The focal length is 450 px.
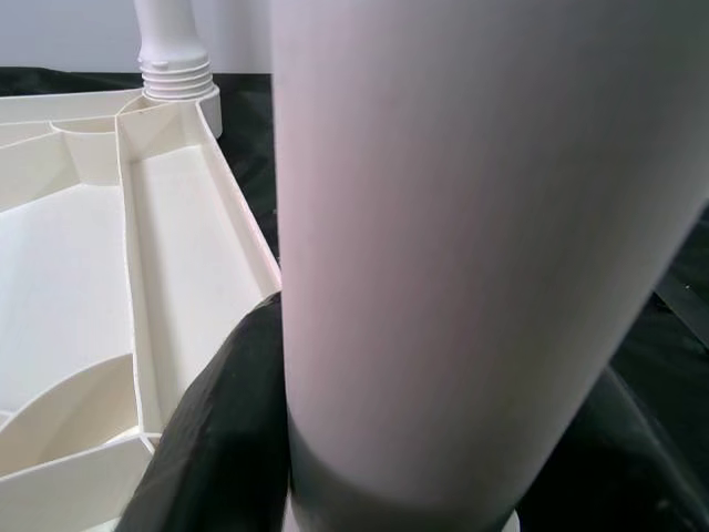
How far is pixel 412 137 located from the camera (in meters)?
0.042

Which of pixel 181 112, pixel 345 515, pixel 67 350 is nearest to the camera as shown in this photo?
pixel 345 515

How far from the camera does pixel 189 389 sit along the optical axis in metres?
0.063

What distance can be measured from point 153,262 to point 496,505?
222 mm

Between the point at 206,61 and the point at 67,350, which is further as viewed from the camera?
the point at 206,61

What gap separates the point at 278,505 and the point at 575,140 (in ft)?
0.187

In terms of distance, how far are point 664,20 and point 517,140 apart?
0.013 m

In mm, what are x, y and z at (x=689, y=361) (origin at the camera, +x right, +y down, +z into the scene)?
(151, 48, 201)

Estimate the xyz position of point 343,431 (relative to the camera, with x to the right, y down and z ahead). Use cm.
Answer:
(-0.1, 2.1, 5.3)

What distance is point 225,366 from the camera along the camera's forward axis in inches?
2.43

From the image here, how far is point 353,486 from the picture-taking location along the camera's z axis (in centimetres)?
5.7

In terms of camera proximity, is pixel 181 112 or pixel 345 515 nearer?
pixel 345 515

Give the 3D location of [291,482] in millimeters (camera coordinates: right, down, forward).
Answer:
(-9, 34, 66)

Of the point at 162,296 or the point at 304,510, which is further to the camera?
the point at 162,296

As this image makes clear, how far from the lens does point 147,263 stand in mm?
238

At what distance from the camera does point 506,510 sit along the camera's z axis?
6.0cm

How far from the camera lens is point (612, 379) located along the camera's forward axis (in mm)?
62

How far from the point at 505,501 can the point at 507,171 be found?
1.71 inches

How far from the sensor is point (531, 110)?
0.128ft

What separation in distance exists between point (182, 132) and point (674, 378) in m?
0.359

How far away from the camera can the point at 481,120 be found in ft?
0.131

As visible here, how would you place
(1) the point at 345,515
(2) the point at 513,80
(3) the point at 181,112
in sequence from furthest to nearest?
(3) the point at 181,112, (1) the point at 345,515, (2) the point at 513,80

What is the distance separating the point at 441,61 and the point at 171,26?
1.472 ft
